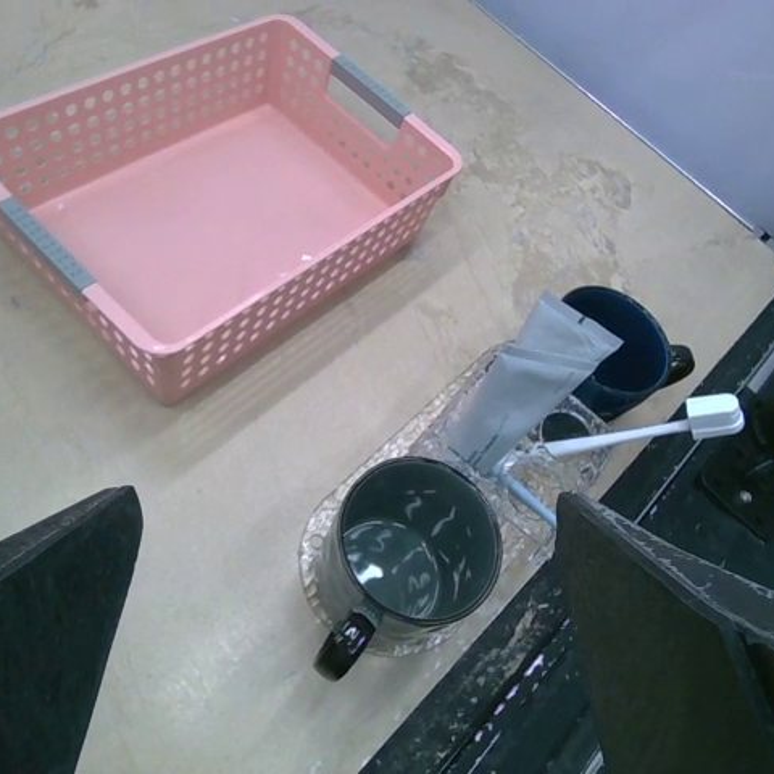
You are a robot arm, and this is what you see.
Query: Measured only along the gripper's pointing direction, how far away from the fingertips is the tube? Roughly is fine. Say it as you would aloud.
Result: Fifteen centimetres
Query: The green mug is on the left or the right of the end effector?
Result: Right
Query: Are my finger tips less than 60 centimetres off from the toothbrush?
Result: Yes
Query: The tube, relative to the gripper: left side or right side?
Result: Right
Query: Along the approach direction, how far is the green mug past the fingertips? Roughly is fine. Say it as you would aloud.
Result: Fourteen centimetres
